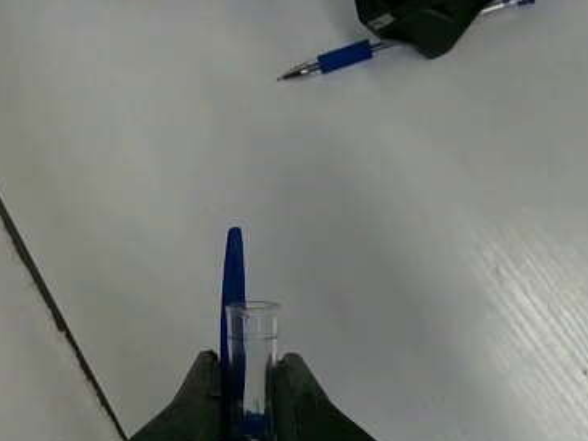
Give the 3D distance separating pixel <224, 240> and pixel <326, 103>. Use mm. Leave out the unit.
95
Camera distance of pixel <142, 380> (mm)? Leave out the unit.
368
Depth reading at pixel <345, 118> (mm)? Leave out the unit.
354
Estimate the camera's range to pixel <326, 103>. Use mm. Leave out the unit.
358
Pixel <361, 34> is how far from the camera (mm)? Leave out the unit.
358
is pixel <224, 240> further away than 200 mm from cam
(Y/N)
Y
In this picture, how far from the camera is pixel <511, 256> (mm)? Leave out the unit.
323
